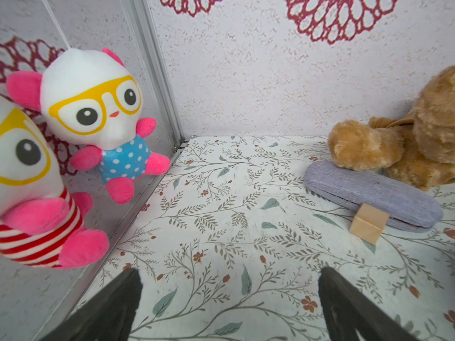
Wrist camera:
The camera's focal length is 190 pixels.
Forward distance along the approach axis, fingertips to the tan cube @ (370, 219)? approximately 108 mm
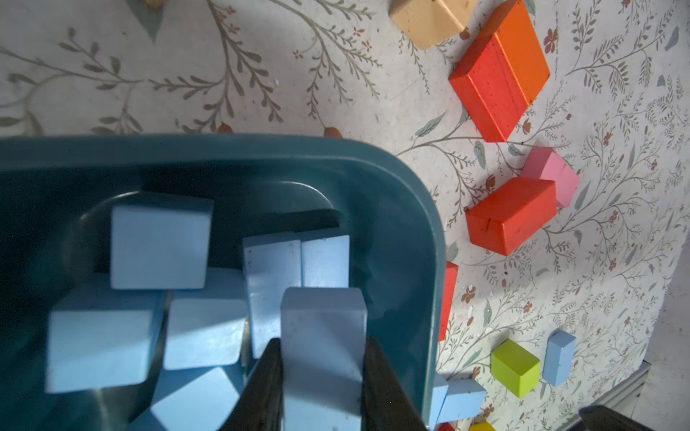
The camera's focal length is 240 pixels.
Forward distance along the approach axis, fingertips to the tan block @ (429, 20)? approximately 84 mm
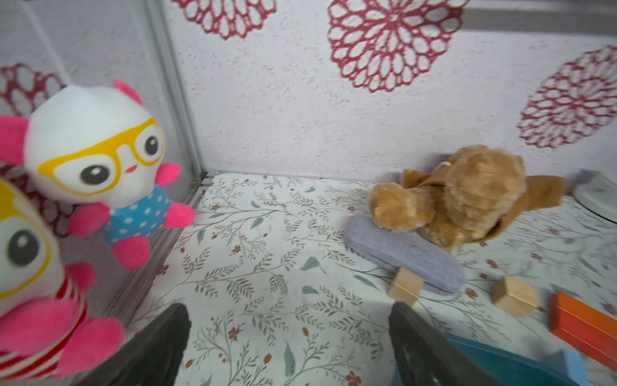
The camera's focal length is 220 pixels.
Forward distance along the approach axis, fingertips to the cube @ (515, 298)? approximately 110 mm
